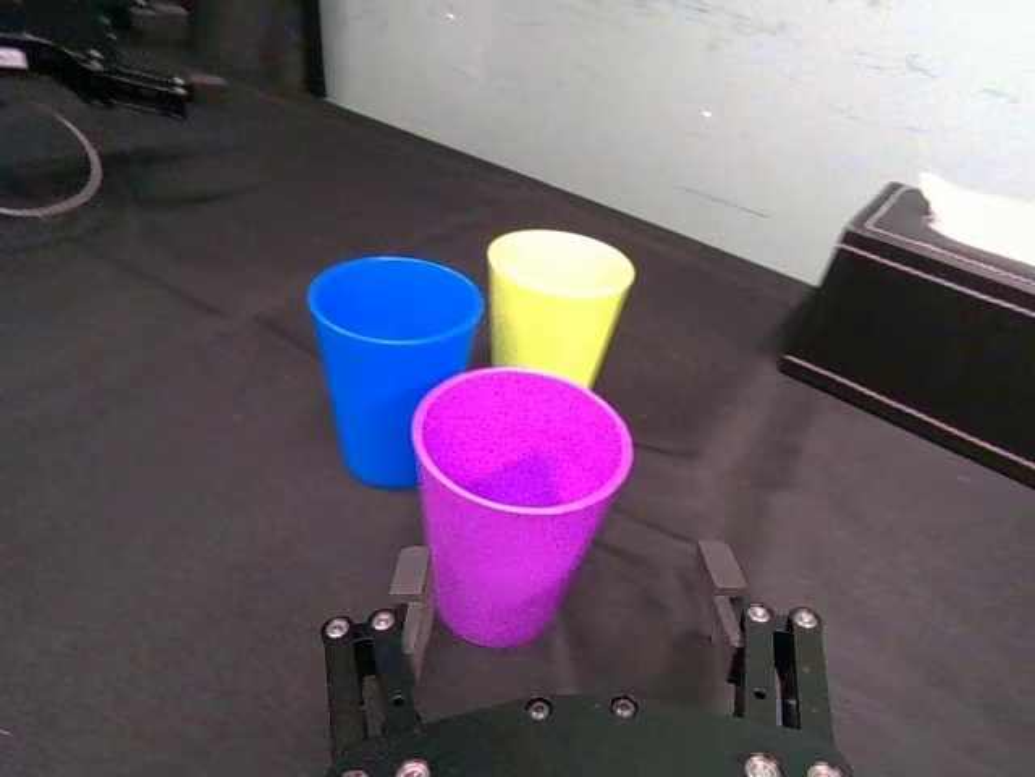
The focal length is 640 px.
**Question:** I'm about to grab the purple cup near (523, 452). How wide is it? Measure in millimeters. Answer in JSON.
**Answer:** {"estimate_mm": 57}

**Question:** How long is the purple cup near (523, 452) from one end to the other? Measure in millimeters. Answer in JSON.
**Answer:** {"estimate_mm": 87}

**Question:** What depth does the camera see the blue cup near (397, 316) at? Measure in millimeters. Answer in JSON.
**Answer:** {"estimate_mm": 276}

